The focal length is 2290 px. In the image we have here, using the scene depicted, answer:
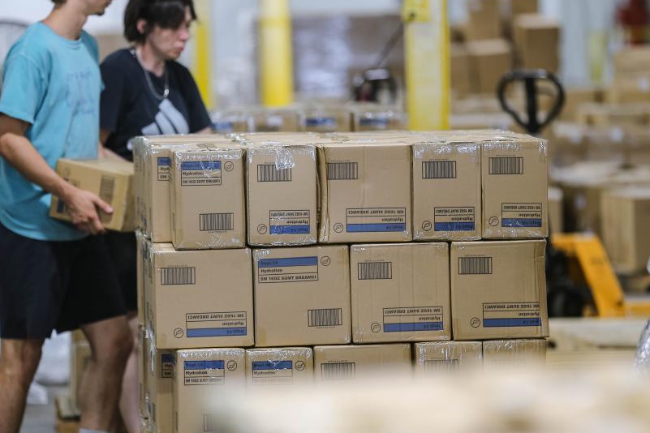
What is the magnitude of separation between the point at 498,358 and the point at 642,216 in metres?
8.54

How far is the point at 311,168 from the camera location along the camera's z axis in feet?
20.2

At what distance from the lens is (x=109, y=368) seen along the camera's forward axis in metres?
7.51

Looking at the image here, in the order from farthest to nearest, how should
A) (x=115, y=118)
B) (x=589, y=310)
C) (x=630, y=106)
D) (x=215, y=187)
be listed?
(x=630, y=106) → (x=589, y=310) → (x=115, y=118) → (x=215, y=187)

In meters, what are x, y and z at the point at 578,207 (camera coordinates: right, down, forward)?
(1.83, -0.06, 16.58)

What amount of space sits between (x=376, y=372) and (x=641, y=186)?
10.3m

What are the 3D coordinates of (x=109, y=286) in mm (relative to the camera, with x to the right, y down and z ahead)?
(-694, 226, 7373)

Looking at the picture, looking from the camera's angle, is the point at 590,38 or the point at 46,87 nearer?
the point at 46,87

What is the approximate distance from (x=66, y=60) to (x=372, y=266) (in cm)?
150

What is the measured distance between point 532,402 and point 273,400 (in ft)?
1.10

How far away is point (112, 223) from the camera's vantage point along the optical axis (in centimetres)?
708

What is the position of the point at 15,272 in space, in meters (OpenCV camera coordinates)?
(-0.95, 0.17, 7.06)

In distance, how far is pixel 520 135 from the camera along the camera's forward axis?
6687mm

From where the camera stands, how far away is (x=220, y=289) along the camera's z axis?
6086 millimetres

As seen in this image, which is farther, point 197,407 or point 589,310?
point 589,310

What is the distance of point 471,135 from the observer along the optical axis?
698 cm

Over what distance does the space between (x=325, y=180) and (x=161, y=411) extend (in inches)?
31.5

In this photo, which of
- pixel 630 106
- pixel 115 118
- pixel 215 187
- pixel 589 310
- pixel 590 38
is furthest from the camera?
pixel 590 38

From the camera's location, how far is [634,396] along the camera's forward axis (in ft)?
9.21

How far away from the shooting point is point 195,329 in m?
6.07

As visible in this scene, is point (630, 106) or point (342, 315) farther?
point (630, 106)

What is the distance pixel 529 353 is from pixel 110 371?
169 cm

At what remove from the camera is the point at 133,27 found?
321 inches
